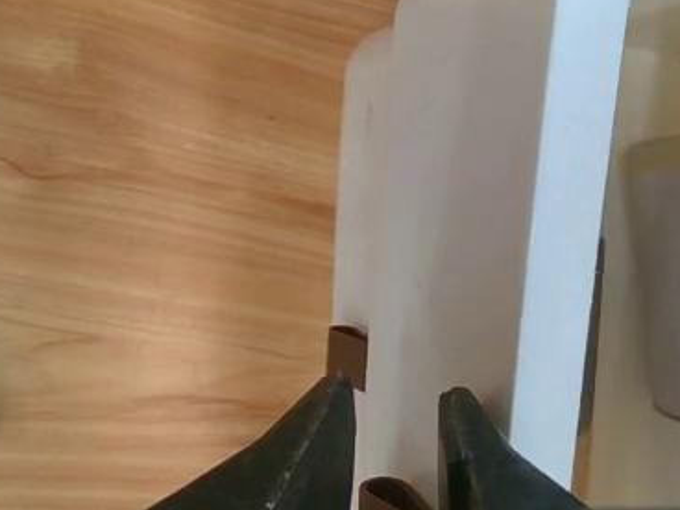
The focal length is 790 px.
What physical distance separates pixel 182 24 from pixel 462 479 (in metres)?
0.272

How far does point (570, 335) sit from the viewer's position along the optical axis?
12.7 centimetres

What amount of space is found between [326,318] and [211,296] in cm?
5.2

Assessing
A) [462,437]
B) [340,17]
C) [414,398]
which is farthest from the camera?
[340,17]

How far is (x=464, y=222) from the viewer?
0.144 meters

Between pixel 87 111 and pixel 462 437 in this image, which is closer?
pixel 462 437

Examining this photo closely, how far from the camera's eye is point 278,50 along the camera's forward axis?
338 mm

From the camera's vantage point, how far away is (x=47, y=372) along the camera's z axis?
331 mm

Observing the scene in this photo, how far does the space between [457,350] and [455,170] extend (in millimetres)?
34

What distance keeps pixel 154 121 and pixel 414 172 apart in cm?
18.9

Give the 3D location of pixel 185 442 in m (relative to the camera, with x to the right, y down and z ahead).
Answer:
(-0.066, 0.082, 0.352)

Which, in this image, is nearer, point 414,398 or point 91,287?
point 414,398

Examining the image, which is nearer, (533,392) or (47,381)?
(533,392)

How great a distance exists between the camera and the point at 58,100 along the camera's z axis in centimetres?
31.8

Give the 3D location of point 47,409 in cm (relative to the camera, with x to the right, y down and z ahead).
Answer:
(-11.8, 6.3, 33.3)

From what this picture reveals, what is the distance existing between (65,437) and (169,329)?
0.060 meters

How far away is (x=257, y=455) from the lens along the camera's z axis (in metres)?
0.102

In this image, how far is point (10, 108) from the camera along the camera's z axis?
313 millimetres

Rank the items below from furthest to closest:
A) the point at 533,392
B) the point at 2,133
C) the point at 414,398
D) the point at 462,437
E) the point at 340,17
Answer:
the point at 340,17, the point at 2,133, the point at 414,398, the point at 533,392, the point at 462,437

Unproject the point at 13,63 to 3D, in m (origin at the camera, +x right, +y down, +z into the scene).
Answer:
(-0.119, -0.070, 0.312)

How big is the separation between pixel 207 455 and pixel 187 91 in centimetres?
15.6

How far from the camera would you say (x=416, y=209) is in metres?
0.163

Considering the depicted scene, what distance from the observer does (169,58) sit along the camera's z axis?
1.072 ft
